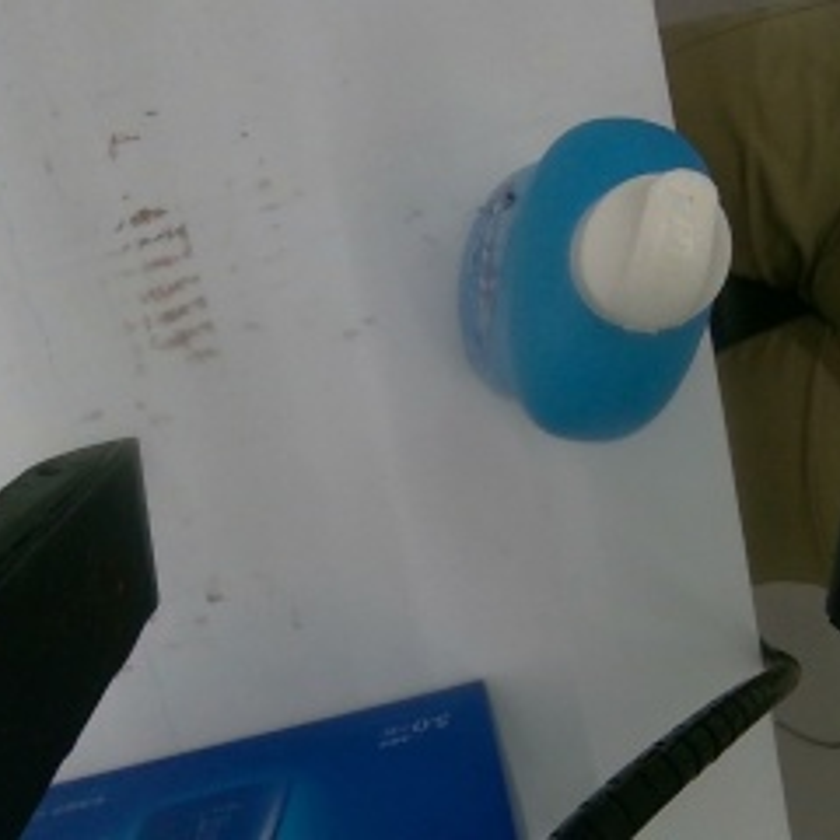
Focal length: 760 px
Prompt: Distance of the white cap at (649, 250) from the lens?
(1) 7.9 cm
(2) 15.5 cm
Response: (2)

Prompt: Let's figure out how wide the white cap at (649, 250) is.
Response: 3.2 cm

